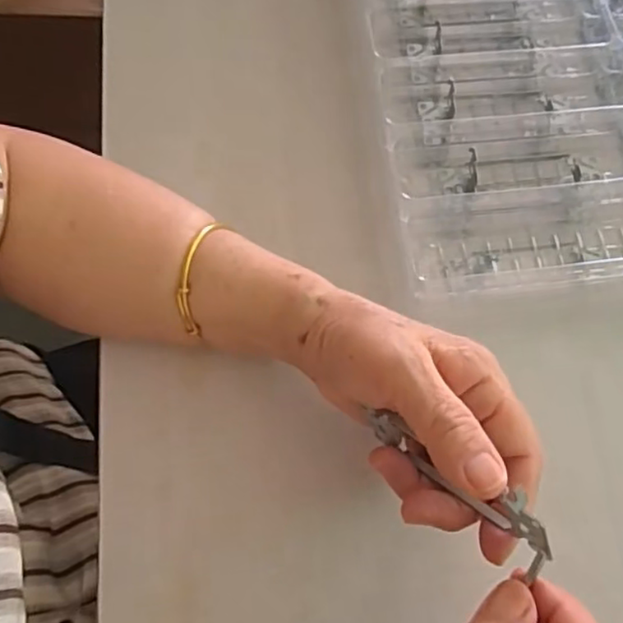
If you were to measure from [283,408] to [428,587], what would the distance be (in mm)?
124

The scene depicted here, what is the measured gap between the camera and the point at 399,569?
0.34 meters

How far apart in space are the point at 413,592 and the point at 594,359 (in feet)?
0.57

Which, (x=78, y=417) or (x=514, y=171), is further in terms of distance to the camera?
(x=78, y=417)

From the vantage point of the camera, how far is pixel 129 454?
1.213ft

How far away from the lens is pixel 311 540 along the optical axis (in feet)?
1.14

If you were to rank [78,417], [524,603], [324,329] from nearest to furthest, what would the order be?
[524,603] → [324,329] → [78,417]

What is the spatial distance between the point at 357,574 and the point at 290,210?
9.15 inches

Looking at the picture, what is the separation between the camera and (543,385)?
14.42 inches

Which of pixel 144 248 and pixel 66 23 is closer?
pixel 144 248

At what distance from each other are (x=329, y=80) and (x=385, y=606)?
1.158 feet

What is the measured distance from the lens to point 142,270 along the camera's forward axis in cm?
34.5

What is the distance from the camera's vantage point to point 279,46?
0.49m

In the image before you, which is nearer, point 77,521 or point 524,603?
point 524,603

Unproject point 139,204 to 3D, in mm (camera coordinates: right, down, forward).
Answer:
(-91, -60, 349)

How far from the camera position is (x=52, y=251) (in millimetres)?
356

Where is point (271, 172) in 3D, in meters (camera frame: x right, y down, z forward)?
(-0.025, -0.101, 0.444)

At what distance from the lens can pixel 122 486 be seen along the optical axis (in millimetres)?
363

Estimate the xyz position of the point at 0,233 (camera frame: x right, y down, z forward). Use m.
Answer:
(-0.165, -0.045, 0.354)

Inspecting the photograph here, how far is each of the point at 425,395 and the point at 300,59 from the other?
319 mm

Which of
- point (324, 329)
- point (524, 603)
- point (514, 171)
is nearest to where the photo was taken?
point (524, 603)

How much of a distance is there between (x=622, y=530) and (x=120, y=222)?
0.32 meters

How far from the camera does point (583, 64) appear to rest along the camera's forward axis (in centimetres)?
41.4
